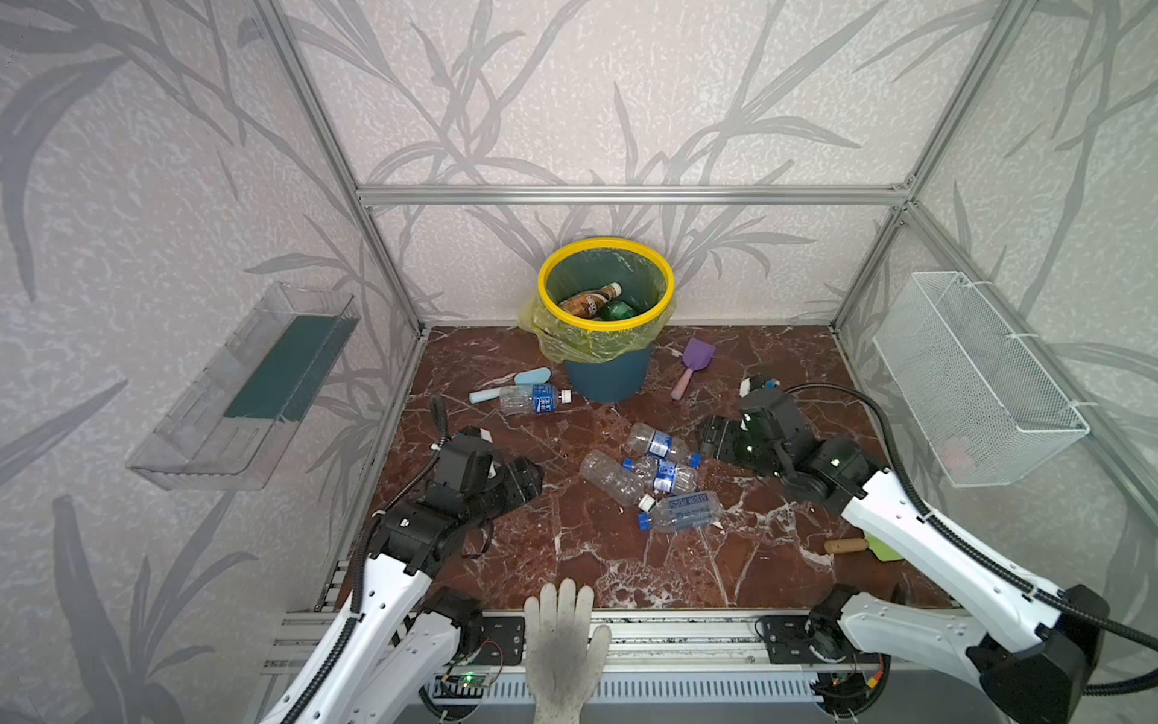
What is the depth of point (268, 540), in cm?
74.9
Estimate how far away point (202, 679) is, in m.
0.626
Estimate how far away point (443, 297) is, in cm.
121.6
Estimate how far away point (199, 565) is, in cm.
62.2
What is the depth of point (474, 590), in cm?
80.4
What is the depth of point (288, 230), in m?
0.798
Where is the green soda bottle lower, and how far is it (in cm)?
(610, 311), 103.1 cm
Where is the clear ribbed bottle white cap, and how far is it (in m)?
(625, 485), 0.877 m
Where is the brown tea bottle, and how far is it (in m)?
(582, 305), 0.978 m
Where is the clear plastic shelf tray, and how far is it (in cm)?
(232, 427), 64.5 cm
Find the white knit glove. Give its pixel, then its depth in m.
(562, 653), 0.736 m
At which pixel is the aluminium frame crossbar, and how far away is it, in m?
(370, 195), 0.960 m
